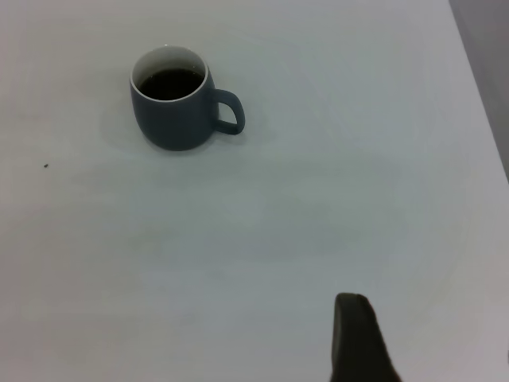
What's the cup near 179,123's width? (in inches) About 3.6 inches.
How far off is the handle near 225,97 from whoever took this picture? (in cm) About 53.7 centimetres.
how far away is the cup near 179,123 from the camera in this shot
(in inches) About 20.3 inches.
